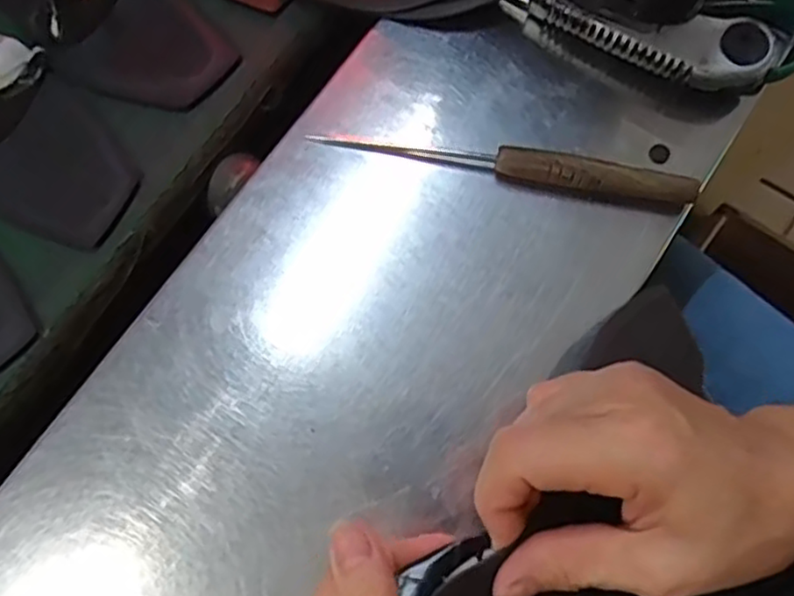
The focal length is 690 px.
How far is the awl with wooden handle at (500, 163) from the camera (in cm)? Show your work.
Endpoints: (315, 135), (693, 202)
Actual size ≈ 19.6 cm
Size in the image = sqrt((693 - 315)^2 + (202 - 135)^2) = 384 px
Depth = focal length * actual size / size in the image = 690 * 19.6 / 384 = 35.2 cm
